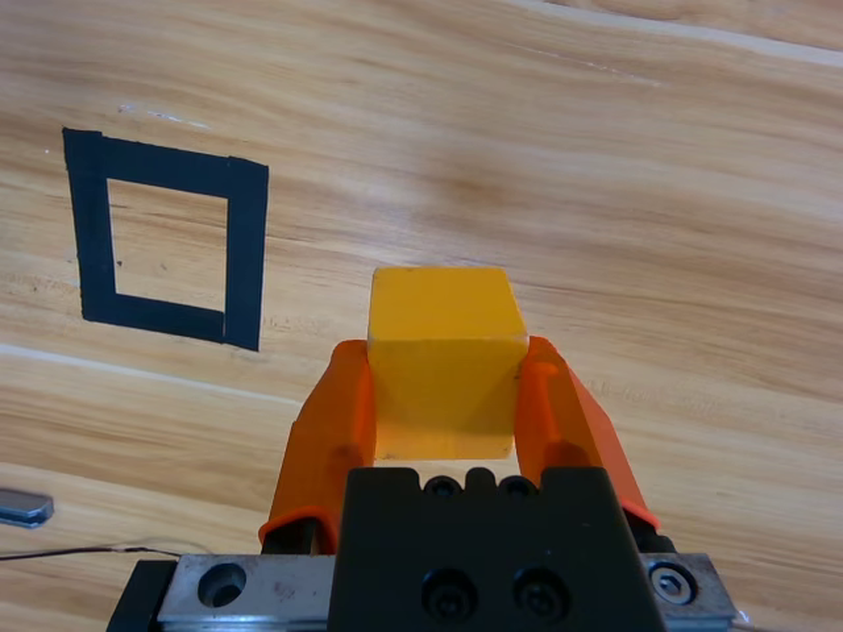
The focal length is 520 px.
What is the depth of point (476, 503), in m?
0.076
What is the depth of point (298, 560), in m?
0.078
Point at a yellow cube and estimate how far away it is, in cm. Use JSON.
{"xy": [449, 341], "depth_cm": 12.7}
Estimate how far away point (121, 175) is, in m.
0.255
